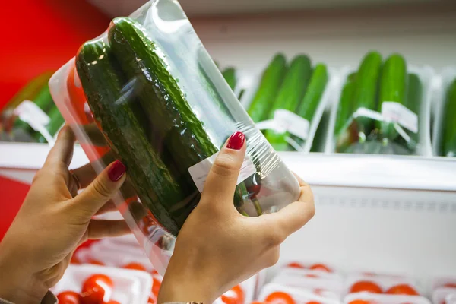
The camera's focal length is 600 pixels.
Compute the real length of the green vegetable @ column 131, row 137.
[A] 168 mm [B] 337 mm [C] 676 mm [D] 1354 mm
[A]
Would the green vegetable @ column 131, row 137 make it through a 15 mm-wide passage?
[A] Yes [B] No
[B]
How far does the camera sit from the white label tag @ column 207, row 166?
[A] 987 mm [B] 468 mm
[B]
